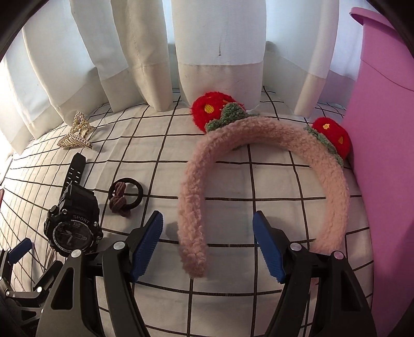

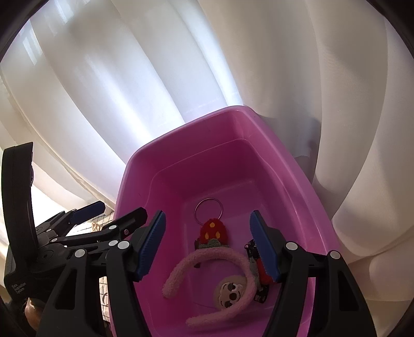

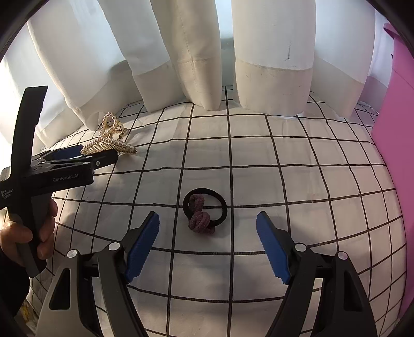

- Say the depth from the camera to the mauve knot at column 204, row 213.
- Approx. 4.5 inches.
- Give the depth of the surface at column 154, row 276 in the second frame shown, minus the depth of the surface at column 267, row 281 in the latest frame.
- 5.0 inches.
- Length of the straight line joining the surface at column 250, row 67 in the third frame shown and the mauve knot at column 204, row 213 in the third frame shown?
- Approx. 6.0 inches.
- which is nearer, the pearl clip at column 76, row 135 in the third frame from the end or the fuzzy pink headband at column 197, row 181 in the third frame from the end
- The fuzzy pink headband.
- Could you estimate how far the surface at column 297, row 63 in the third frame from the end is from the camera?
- Approx. 5.5 inches.
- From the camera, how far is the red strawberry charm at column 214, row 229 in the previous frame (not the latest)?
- Approx. 12.1 inches.
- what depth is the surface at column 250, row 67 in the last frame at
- Approx. 5.4 inches.
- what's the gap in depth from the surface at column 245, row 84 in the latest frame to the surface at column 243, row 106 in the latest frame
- Approx. 1.2 inches.
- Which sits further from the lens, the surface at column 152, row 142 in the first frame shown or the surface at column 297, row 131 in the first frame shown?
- The surface at column 152, row 142 in the first frame shown.
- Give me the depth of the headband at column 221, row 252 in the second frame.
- Approx. 10.7 inches.
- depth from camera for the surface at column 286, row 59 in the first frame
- Approx. 6.1 inches.
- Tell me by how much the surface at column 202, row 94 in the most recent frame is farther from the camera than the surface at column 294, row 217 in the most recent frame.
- Approx. 2.7 inches.
